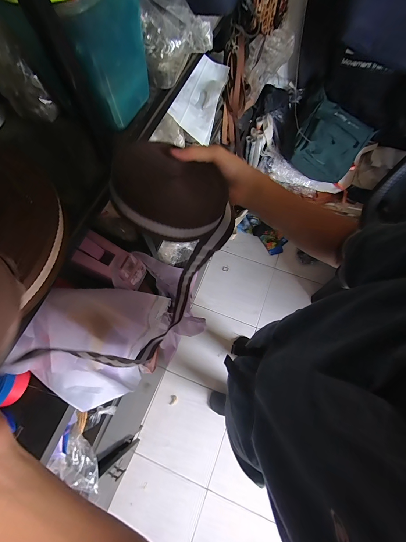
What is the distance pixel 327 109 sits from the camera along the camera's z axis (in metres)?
1.13

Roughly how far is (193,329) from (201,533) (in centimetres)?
94.9

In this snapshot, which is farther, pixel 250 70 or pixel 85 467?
pixel 250 70

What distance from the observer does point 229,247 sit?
165.8 cm

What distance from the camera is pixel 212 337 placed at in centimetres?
143.0

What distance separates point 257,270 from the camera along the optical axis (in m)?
1.60

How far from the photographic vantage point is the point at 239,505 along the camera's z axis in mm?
1140

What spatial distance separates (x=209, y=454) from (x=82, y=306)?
114.2cm

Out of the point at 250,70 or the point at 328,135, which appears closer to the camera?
the point at 250,70

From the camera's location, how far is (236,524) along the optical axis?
110.0cm

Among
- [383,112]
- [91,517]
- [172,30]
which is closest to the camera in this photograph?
[91,517]

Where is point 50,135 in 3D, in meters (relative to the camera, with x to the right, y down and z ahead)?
(-0.235, -0.208, 0.386)

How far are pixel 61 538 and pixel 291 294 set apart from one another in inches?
58.01

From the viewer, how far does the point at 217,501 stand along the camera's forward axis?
1.14 meters

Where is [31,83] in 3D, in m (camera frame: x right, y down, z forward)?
(-0.243, -0.265, 0.355)

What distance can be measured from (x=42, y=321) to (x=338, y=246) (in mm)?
540

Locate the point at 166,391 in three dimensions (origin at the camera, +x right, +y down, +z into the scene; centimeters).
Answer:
(-19.3, 63.8, 133.3)

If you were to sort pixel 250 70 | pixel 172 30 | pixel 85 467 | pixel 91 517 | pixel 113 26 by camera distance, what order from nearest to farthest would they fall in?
pixel 91 517 → pixel 113 26 → pixel 172 30 → pixel 85 467 → pixel 250 70

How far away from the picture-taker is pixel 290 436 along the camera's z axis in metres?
0.28

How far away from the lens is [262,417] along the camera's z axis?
357 millimetres

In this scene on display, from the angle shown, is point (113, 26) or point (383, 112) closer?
point (113, 26)

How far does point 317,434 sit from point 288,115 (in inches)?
53.31

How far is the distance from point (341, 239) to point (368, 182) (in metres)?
1.18
